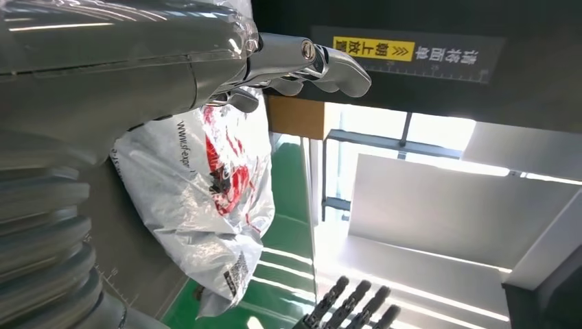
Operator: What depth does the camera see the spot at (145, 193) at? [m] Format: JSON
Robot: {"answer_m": 0.230}
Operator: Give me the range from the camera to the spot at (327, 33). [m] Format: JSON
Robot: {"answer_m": 0.346}
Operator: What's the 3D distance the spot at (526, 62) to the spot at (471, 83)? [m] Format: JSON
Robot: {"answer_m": 0.048}
